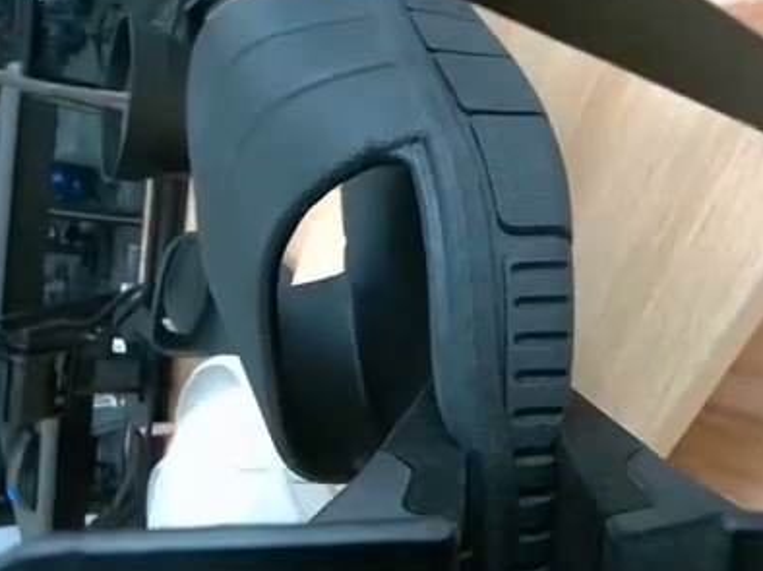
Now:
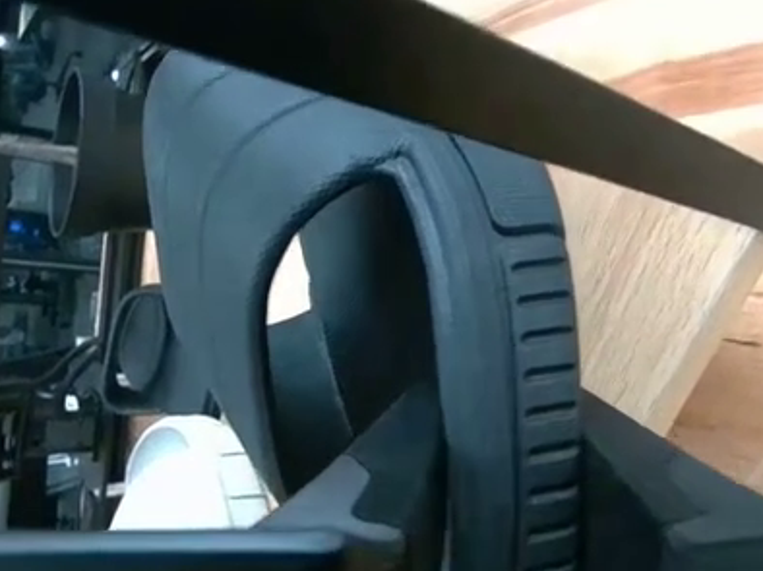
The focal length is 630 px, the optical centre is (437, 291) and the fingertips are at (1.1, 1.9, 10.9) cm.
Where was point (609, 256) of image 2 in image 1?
[677, 192]
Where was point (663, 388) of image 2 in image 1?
[720, 333]
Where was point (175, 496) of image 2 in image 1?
[228, 430]
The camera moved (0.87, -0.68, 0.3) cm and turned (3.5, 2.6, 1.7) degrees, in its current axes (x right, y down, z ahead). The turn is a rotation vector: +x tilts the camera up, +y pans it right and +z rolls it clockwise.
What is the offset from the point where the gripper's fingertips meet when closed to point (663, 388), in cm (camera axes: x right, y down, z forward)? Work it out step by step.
Same point in image 1: (720, 333)
Lens distortion: small
Corrected for the turn = (720, 333) rotated by (-3.5, -2.6, -1.7) degrees = (689, 363)
Parallax in x = 689 - 663 = 26 px
Pixels from centre = 689 - 437 = 252 px
Depth = (focal length · move right - pixels from centre · move ahead) / parallax = (630 · 0.87 - 252 · 0.3) / 26 = (548.1 - 75.6) / 26 = 472.5 / 26 = 18.2 cm
Right of the camera = (x - centre x) · depth / focal length = (663 - 437) · 18.2 / 630 = 6.5 cm
Down from the camera = (y - centre y) · depth / focal length = (388 - 291) · 18.2 / 630 = 2.8 cm
From the fingertips = (right, down, depth) - fingertips = (6.5, 2.8, 18.2) - (1.1, 1.9, 10.9) = (5.4, 0.9, 7.3) cm
Between the fingers? no
